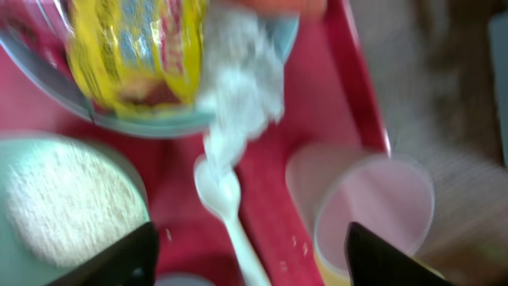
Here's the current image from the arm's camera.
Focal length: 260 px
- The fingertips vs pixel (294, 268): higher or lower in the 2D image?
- Higher.
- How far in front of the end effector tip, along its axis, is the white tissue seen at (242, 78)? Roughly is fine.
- 3 in.
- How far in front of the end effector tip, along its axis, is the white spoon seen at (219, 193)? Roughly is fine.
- 4 in.
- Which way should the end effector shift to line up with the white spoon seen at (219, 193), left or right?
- Left.
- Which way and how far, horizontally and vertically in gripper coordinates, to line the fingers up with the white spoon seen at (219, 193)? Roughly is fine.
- 1 in to the left / 2 in down.
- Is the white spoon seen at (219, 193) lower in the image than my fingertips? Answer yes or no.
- No.
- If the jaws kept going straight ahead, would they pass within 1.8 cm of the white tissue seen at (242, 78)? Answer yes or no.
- No.
